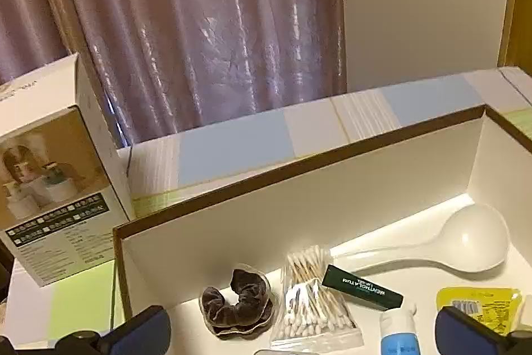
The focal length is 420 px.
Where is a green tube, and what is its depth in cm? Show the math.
Position in the image: (362, 290)
Edge pixels: (324, 274), (400, 307)
Size in the image = √((400 - 324)² + (307 - 274)²) = 83 px
Actual size ≈ 7.1 cm
Distance from the camera = focal length · actual size / size in the image = 420 · 7.1 / 83 = 35.9 cm
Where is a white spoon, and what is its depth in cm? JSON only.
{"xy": [467, 238], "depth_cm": 37.8}
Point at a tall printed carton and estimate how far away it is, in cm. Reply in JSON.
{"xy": [41, 183], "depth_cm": 31.8}
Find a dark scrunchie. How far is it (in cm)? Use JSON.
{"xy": [235, 311], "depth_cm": 33.2}
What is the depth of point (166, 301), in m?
0.362
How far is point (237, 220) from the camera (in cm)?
33.0
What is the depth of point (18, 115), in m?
0.292
